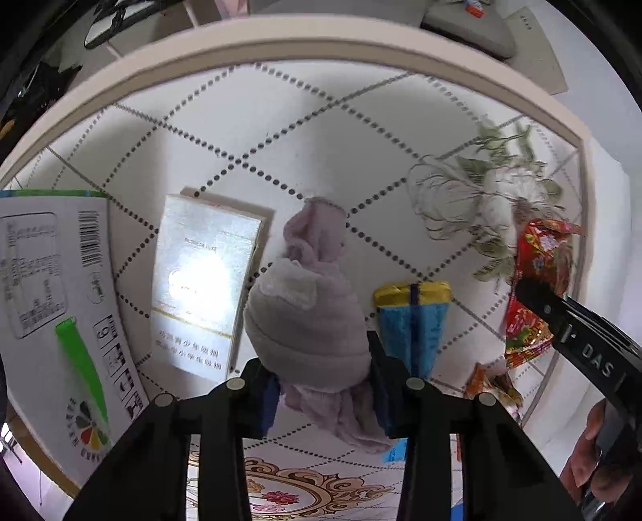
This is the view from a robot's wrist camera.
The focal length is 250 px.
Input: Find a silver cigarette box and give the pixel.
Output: (x=205, y=281)
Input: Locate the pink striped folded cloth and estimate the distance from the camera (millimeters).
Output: This photo doesn't show any pink striped folded cloth.
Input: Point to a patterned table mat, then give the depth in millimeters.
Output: (x=241, y=132), 107mm
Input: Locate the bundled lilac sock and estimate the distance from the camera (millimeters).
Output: (x=309, y=317), 83mm
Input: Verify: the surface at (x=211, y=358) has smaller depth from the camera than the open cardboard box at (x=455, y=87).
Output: I can't answer that: there isn't an open cardboard box in the photo.
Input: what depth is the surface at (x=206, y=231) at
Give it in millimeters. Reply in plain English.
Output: Somewhere near 112mm.
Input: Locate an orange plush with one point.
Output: No orange plush in view, so I can't say.
